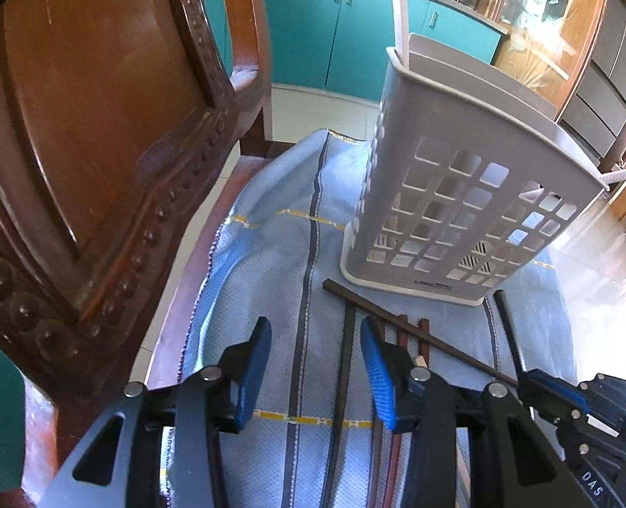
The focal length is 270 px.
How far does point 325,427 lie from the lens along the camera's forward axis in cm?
14.3

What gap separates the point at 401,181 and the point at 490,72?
0.351ft

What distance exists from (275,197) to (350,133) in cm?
103.8

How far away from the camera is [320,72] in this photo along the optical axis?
1.217m

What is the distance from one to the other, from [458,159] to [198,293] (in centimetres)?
18.6

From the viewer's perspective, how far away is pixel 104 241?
88 millimetres

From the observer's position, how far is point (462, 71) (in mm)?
117

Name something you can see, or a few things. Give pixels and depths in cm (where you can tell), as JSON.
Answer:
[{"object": "blue cloth", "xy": [273, 238], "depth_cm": 21.2}, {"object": "wooden chair", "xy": [87, 151]}]

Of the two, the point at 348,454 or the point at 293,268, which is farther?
the point at 293,268

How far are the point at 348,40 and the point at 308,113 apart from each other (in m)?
0.475

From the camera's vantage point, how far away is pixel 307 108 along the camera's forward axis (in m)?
1.205

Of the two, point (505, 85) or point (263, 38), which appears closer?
point (505, 85)

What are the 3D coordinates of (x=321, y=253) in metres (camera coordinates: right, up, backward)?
(0.007, 0.000, -0.213)

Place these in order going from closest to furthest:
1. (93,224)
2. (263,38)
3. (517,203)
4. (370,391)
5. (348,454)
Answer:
(93,224) < (517,203) < (348,454) < (370,391) < (263,38)

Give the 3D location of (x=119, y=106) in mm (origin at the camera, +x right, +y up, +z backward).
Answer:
(-87, 67, -82)

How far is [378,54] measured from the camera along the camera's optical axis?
106.3 centimetres

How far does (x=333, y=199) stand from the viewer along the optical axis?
249 mm

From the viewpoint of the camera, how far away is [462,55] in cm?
11.1
